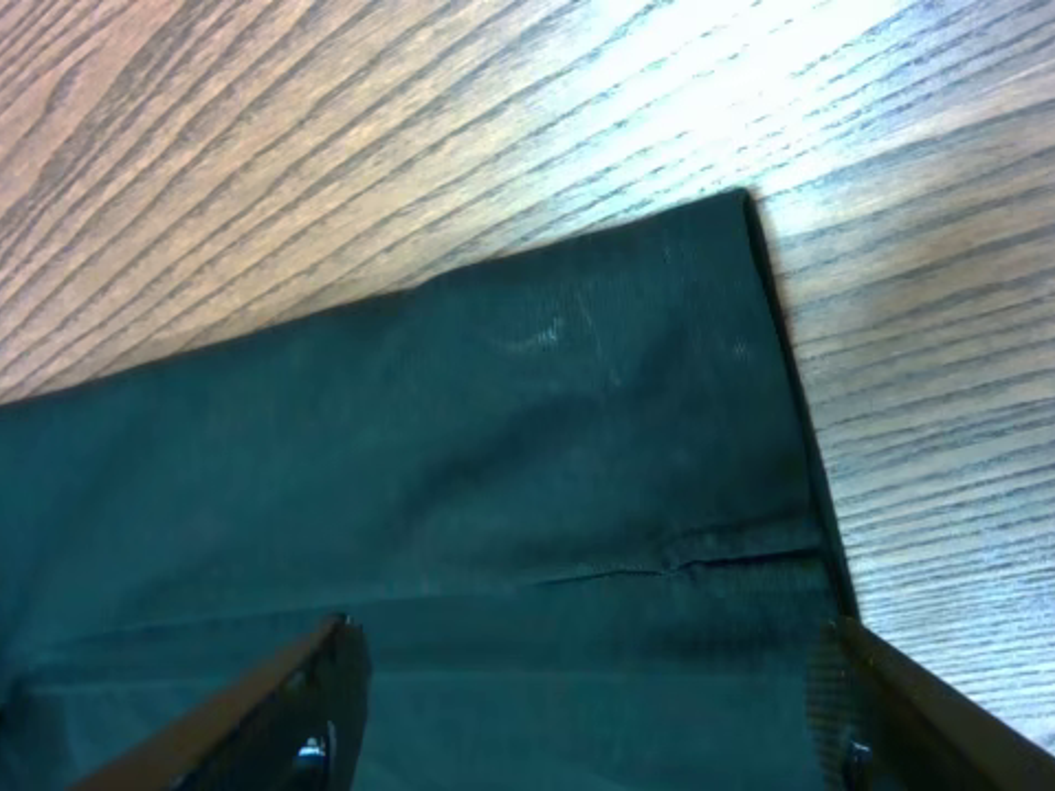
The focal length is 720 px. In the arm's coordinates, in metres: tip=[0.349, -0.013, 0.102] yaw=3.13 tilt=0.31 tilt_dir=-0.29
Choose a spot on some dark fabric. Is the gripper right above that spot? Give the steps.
Dark fabric: at (491, 462)
Where the gripper would land: (704, 395)
Gap right in the picture ≈ -0.065 m
Gap up in the picture ≈ -0.031 m
Picture right, in the arm's axes = (cos(yaw), sin(yaw)) = (cos(3.13), sin(3.13)) = (-1.000, 0.012)
Picture up, in the arm's axes = (-sin(yaw), cos(yaw)) = (-0.012, -1.000)
Move = gap right · picture right + gap up · picture up = -0.065 · (-1.000, 0.012) + (-0.031) · (-0.012, -1.000) = (0.065, 0.030) m
Goal = tip + move = (0.349, -0.013) + (0.065, 0.030) = (0.414, 0.017) m
Distance to move = √(0.065² + 0.030²) = 0.072 m
Lined up (within 0.02 m)? 0.072 ≥ 0.02, so no
